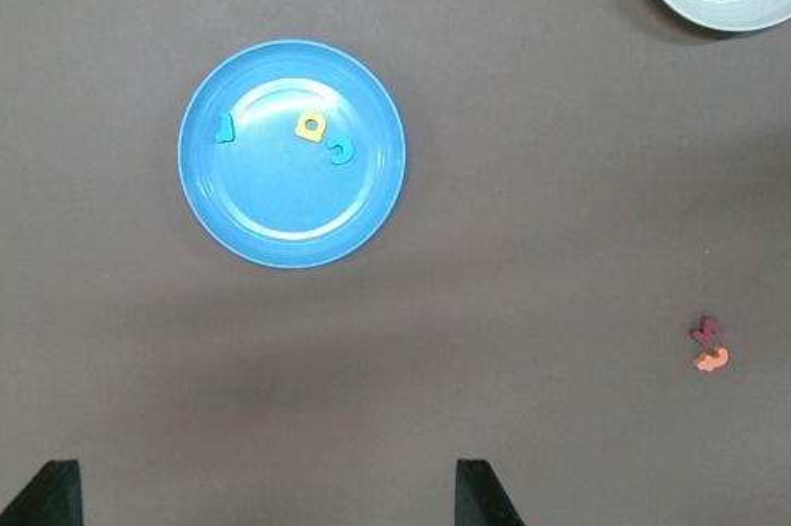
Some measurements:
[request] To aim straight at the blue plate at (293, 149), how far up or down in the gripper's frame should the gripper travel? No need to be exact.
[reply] up: 0.10m
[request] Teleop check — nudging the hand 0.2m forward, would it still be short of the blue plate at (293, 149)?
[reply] yes
